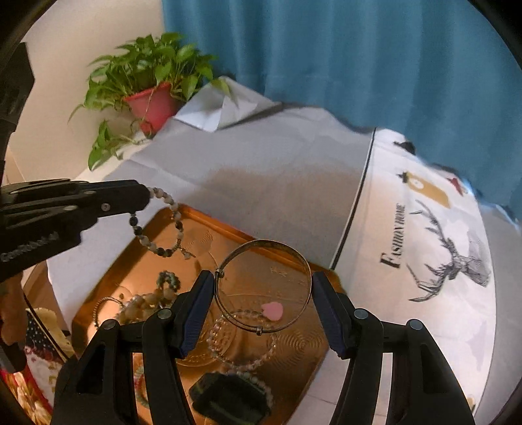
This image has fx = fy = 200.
Comparing the pink heart charm at (272, 310) and the copper tray at (293, 369), the more distant object is the pink heart charm.
